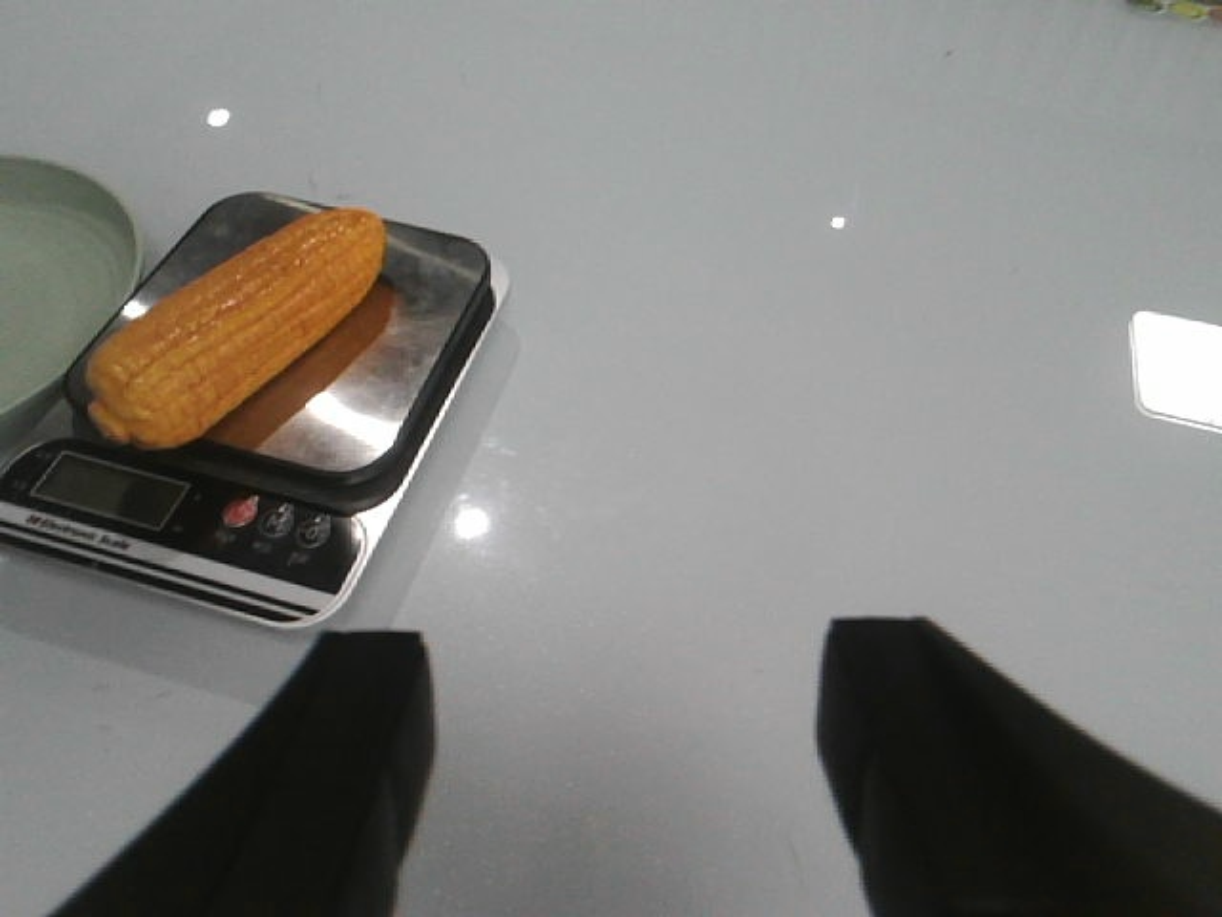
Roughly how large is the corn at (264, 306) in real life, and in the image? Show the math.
True size ~ 13.2 cm
Opposite edges: (99, 426), (380, 222)
Size in pixels = sqrt((380 - 99)**2 + (426 - 222)**2) = 347 px
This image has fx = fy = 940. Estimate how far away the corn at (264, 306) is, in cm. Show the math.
Distance = focal length * true size / size in pixels = 940 * 13.2 / 347 = 35.8 cm
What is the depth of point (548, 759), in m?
0.320
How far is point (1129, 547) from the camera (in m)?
0.380
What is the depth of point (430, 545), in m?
0.368
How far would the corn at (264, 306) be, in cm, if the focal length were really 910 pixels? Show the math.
Distance = focal length * true size / size in pixels = 910 * 13.2 / 347 = 34.6 cm
